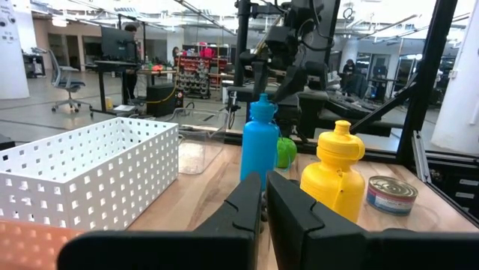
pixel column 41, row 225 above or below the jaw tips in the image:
below
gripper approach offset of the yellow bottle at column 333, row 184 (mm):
133
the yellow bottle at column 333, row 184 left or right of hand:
right
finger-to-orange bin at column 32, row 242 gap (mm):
305
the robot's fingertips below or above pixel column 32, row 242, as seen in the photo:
above
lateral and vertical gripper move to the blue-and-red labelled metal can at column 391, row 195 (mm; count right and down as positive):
(268, 198)
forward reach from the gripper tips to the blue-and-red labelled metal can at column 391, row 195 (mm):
287
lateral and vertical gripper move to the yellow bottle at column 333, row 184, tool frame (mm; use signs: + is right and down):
(89, 82)
